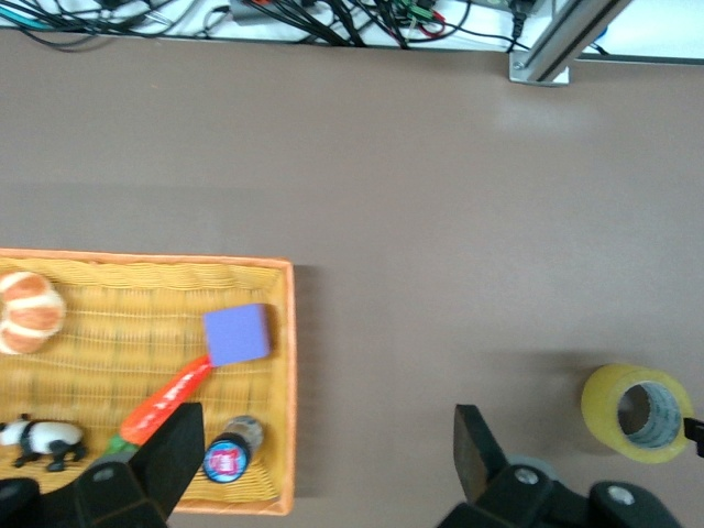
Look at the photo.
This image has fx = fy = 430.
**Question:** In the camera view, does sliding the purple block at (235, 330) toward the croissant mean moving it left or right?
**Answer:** left

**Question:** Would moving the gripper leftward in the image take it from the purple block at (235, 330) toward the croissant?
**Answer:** yes

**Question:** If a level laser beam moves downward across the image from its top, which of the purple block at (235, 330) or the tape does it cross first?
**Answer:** the purple block

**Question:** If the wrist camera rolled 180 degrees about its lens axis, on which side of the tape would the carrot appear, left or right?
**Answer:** right

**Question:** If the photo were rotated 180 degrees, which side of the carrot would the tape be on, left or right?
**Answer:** left

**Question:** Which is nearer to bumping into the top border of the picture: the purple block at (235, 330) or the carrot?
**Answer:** the purple block

